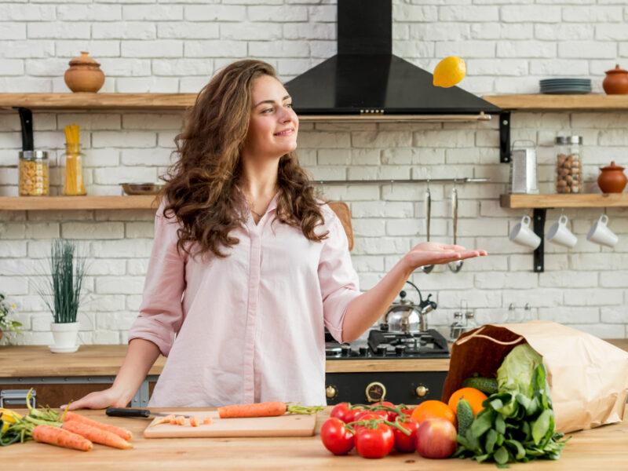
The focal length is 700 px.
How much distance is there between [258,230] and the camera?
1.87 metres

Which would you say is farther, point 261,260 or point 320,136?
point 320,136

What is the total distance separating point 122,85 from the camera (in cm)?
329

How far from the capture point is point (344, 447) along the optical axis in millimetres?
1276

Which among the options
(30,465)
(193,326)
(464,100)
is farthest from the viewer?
(464,100)

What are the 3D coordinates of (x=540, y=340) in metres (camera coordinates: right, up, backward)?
(0.44, -0.20, -1.37)

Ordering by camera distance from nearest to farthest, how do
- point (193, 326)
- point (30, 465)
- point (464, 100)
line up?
point (30, 465), point (193, 326), point (464, 100)

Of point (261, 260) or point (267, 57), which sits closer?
point (261, 260)

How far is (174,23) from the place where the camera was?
329cm

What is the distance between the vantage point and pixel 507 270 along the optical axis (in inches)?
133

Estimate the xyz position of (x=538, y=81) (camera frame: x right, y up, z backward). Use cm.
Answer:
(107, 74, -334)

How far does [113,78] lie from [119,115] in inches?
6.8

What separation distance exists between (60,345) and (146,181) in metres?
0.84

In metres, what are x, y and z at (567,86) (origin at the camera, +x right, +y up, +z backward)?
(1.16, 0.68, -3.20)

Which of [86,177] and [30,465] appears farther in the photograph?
[86,177]

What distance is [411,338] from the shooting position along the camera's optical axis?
2.94 meters

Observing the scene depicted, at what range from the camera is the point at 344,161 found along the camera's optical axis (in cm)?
334

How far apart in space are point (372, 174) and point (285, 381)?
5.52ft

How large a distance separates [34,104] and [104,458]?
2.16 meters

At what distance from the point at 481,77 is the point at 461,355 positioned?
218 cm

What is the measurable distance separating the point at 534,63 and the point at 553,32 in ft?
0.56

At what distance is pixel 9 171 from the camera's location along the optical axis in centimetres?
329

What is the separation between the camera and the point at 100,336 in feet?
10.9
